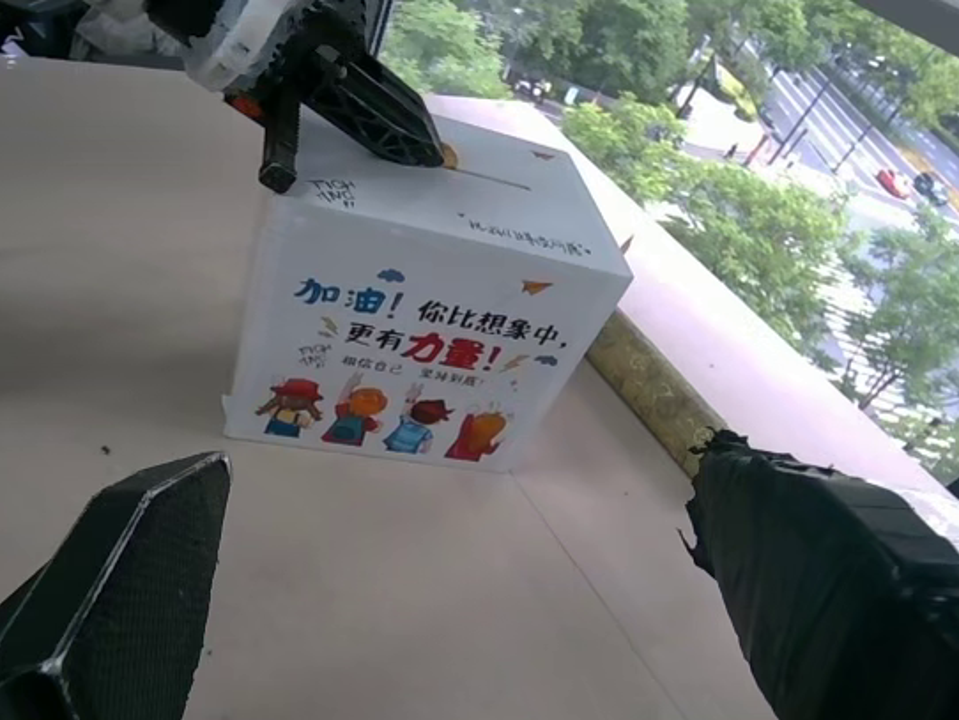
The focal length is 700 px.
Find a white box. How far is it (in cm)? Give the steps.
Position in the image: (436, 292)
Endpoints: (255, 261), (601, 328)
Size in the image = √((601 - 255)² + (328 - 261)²) = 352 px
True size ≈ 17.9 cm
Distance from the camera = focal length × true size / size in the image = 700 × 17.9 / 352 = 35.6 cm
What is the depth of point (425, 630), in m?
0.339
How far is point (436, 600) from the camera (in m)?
0.352
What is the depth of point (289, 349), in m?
0.353
